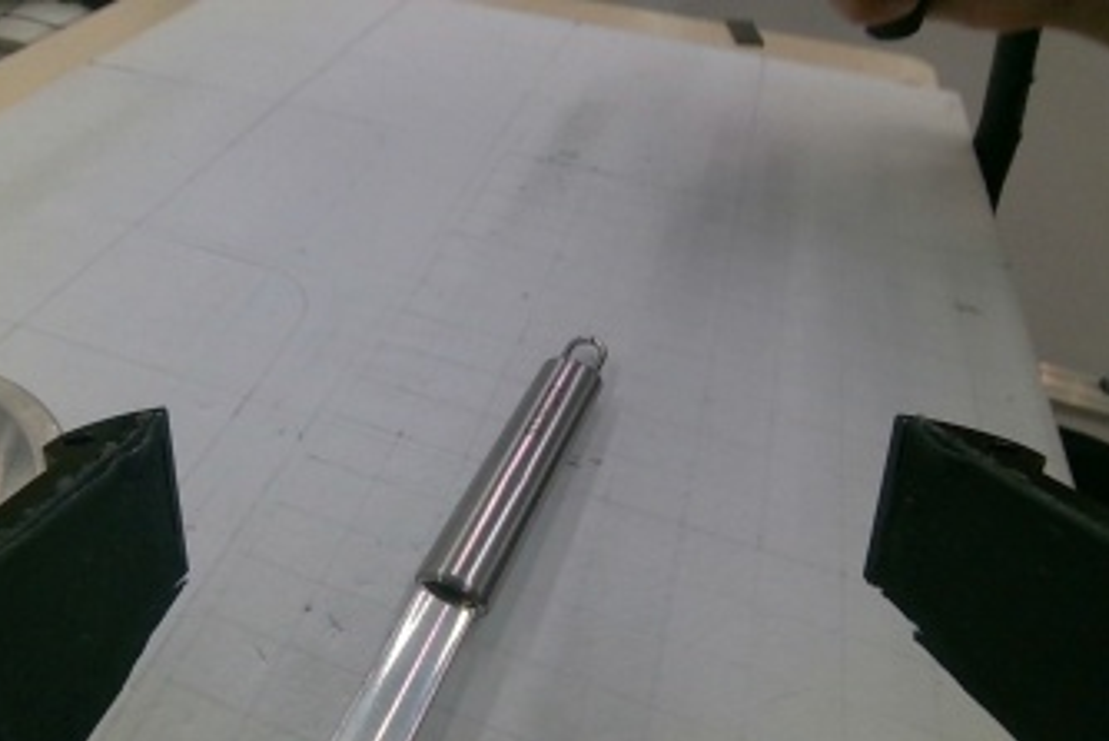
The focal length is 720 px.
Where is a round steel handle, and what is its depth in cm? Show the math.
Location: (512, 476)
Opposite edges: (489, 454), (545, 482)
Size in the image = sqrt((545 - 489)^2 + (482 - 454)^2) = 63 px
True size: about 1.9 cm
Depth = focal length * true size / size in the image = 720 * 1.9 / 63 = 21.7 cm
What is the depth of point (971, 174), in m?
0.385
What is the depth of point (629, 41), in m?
0.487
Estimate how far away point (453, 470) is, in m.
0.235
